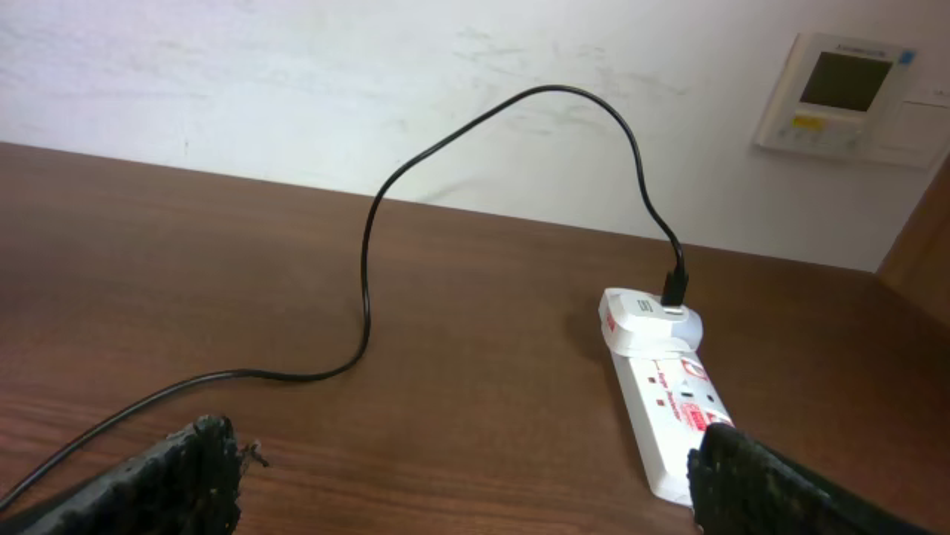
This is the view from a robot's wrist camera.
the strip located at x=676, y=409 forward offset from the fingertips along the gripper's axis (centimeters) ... 18.0
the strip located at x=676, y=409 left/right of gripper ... right
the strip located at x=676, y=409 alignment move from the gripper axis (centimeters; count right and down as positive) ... (13.5, 14.8)
